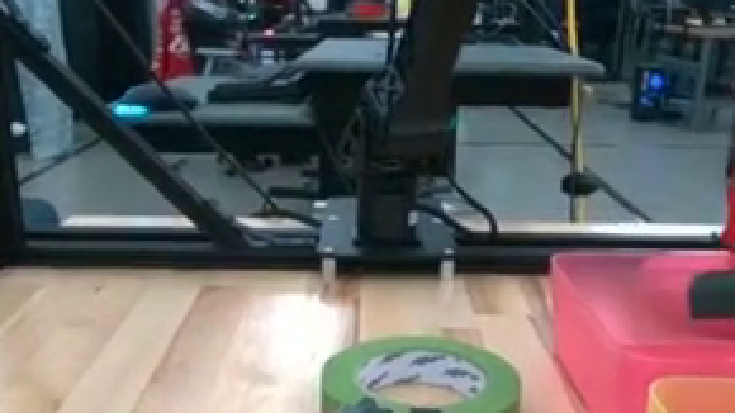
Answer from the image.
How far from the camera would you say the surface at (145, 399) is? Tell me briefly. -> Around 19.9 inches.
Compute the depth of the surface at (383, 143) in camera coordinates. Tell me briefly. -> Estimated at 28.1 inches.
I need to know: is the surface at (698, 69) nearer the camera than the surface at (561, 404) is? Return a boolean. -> False
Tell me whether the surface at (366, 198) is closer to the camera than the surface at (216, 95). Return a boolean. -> True
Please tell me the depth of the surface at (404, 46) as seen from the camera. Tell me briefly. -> Estimated at 26.6 inches.
